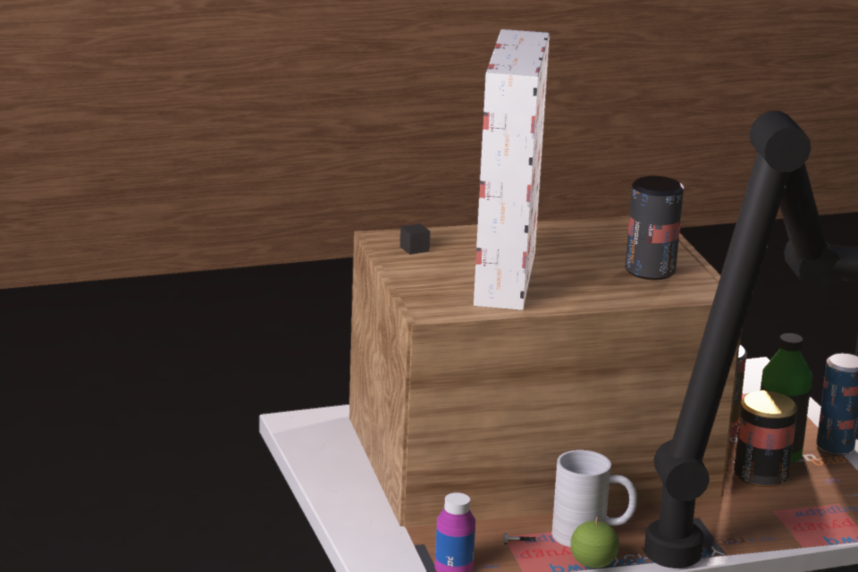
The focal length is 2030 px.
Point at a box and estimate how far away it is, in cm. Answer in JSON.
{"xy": [510, 168], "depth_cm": 244.7}
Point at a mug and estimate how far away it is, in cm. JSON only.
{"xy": [585, 493], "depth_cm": 251.5}
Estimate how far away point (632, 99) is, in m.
5.034
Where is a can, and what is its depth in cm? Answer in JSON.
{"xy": [839, 406], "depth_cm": 277.0}
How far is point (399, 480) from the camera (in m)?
2.567
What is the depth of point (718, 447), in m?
2.646
